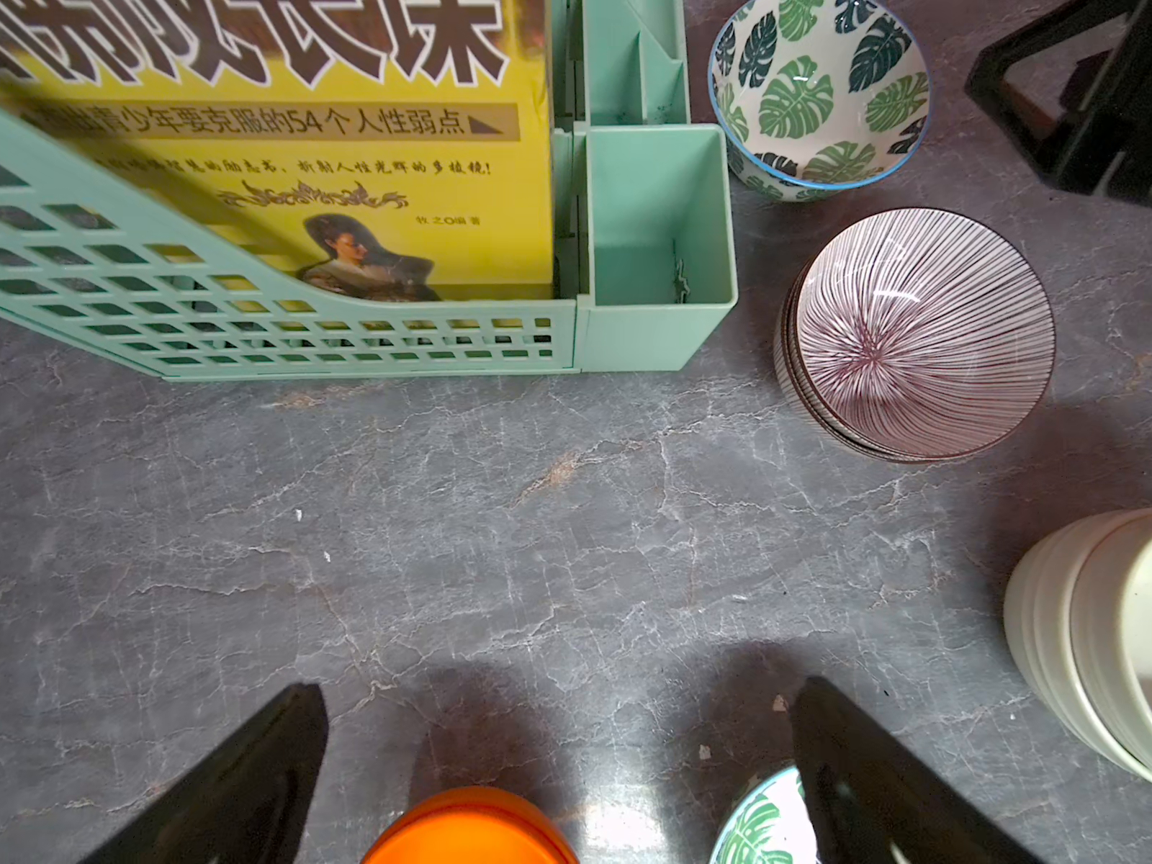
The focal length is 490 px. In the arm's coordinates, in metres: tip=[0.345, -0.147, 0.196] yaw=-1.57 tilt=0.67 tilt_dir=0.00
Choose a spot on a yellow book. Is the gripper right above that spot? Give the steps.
Yellow book: at (342, 130)
Going straight down, the gripper lands at: (555, 592)
Offset right in the picture ~ -0.060 m
Offset up in the picture ~ 0.136 m
Picture right, in the arm's axes = (cos(yaw), sin(yaw)) = (cos(-1.57), sin(-1.57)) = (0.001, -1.000)
Picture up, in the arm's axes = (-sin(yaw), cos(yaw)) = (1.000, 0.001)
Move = offset right * picture right + offset up * picture up = -0.060 * (0.001, -1.000) + 0.136 * (1.000, 0.001) = (0.136, 0.060) m
Goal = tip + move = (0.345, -0.147) + (0.136, 0.060) = (0.481, -0.087) m
Length of the move = sqrt(0.136**2 + 0.060**2) = 0.149 m
Lined up (within 0.02 m)? 0.149 >= 0.02, so no
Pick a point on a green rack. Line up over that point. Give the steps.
Green rack: at (39, 241)
Going straight down, the gripper lands at: (555, 592)
Offset right in the picture ~ -0.169 m
Offset up in the picture ~ 0.119 m
Picture right, in the arm's axes = (cos(yaw), sin(yaw)) = (cos(-1.57), sin(-1.57)) = (0.001, -1.000)
Picture up, in the arm's axes = (-sin(yaw), cos(yaw)) = (1.000, 0.001)
Move = offset right * picture right + offset up * picture up = -0.169 * (0.001, -1.000) + 0.119 * (1.000, 0.001) = (0.119, 0.169) m
Goal = tip + move = (0.345, -0.147) + (0.119, 0.169) = (0.464, 0.022) m
Length of the move = sqrt(0.119**2 + 0.169**2) = 0.207 m
Lined up before the move (within 0.02 m)? 0.207 >= 0.02, so no
